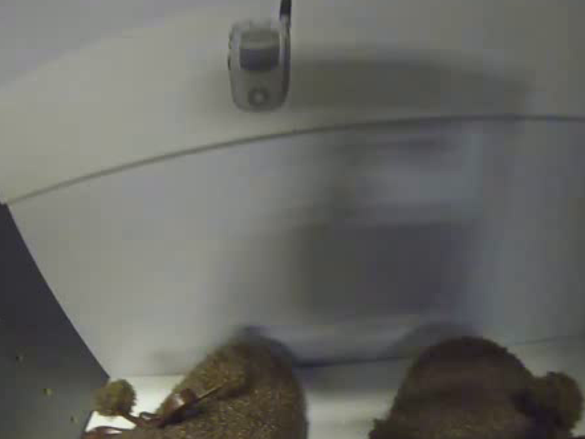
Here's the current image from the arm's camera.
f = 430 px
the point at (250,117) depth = 187 mm
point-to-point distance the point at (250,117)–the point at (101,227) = 106 mm
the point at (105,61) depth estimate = 181 mm
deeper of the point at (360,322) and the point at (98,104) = the point at (360,322)
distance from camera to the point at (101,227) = 224 mm
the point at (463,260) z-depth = 206 mm
